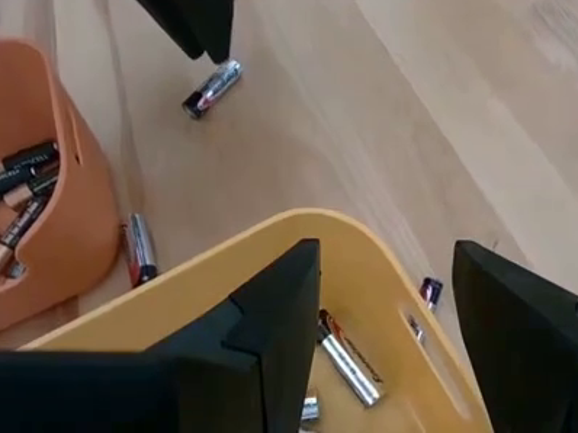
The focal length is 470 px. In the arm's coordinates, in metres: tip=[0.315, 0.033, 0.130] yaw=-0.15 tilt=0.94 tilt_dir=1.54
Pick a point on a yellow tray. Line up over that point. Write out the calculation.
Yellow tray: pixel (432, 403)
Spot straight below the gripper: (410, 337)
Error right in the picture ≈ 0.006 m
Error up in the picture ≈ -0.019 m
Picture right, in the arm's axes = (cos(yaw), sin(yaw)) = (cos(-0.15), sin(-0.15)) = (0.989, -0.149)
Picture up, in the arm's axes = (-sin(yaw), cos(yaw)) = (0.149, 0.989)
Move = error right × picture right + error up × picture up = 0.006 × (0.989, -0.149) + (-0.019) × (0.149, 0.989) = (0.003, -0.020) m
New position = tip + move = (0.315, 0.033) + (0.003, -0.020) = (0.318, 0.013) m
Length of the move = √(0.003² + (-0.020)²) = 0.02022 m
Already lined up (within 0.02 m)? 0.02022 ≥ 0.02, so no
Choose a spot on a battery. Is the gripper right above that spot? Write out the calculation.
Battery: pixel (202, 99)
Spot straight below the gripper: (410, 337)
Error right in the picture ≈ -0.132 m
Error up in the picture ≈ 0.171 m
Picture right, in the arm's axes = (cos(yaw), sin(yaw)) = (cos(-0.15), sin(-0.15)) = (0.989, -0.149)
Picture up, in the arm's axes = (-sin(yaw), cos(yaw)) = (0.149, 0.989)
Move = error right × picture right + error up × picture up = -0.132 × (0.989, -0.149) + 0.171 × (0.149, 0.989) = (-0.105, 0.189) m
New position = tip + move = (0.315, 0.033) + (-0.105, 0.189) = (0.210, 0.222) m
Length of the move = √((-0.105)² + 0.189²) = 0.216 m
Lined up (within 0.02 m)? 0.216 ≥ 0.02, so no
